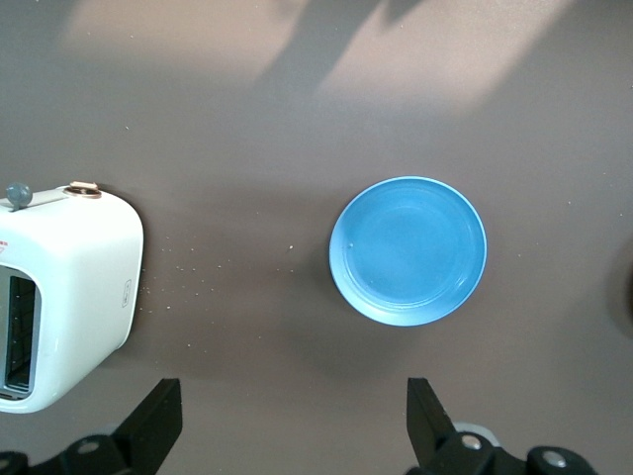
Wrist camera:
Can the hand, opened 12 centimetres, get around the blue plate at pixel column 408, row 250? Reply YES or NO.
NO
